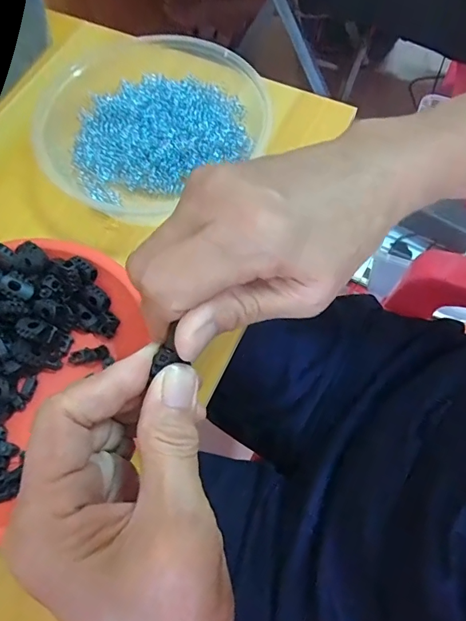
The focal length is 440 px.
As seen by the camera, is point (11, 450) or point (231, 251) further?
point (11, 450)

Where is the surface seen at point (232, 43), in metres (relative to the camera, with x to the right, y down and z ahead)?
(-0.002, -0.701, 1.140)

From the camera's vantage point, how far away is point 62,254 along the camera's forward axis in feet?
1.050

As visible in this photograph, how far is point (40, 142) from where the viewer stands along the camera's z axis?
1.152 ft

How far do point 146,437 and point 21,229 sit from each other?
270 millimetres

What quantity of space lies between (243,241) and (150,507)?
96 mm

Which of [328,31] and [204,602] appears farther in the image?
[328,31]

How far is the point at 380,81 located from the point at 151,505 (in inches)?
51.10

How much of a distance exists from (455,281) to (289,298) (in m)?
0.267

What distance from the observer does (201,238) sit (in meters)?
0.156

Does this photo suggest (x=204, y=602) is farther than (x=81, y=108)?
No

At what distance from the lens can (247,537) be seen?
365mm

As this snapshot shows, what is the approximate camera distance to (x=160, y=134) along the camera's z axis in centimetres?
36.6

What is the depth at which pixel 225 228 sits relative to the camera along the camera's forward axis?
0.153 m

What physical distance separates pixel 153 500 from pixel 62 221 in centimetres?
27.6

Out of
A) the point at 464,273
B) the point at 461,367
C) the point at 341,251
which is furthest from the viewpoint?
the point at 464,273

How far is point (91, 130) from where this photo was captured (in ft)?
1.252

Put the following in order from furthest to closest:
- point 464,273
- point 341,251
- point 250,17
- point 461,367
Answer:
point 250,17 → point 464,273 → point 461,367 → point 341,251

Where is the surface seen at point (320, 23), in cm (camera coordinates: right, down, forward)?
(21.5, -70.8, 107.0)

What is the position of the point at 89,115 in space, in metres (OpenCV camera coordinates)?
(-0.127, -0.173, 0.385)

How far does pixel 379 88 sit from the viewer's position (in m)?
1.190

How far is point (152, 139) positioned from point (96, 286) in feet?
0.465

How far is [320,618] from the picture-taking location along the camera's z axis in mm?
308
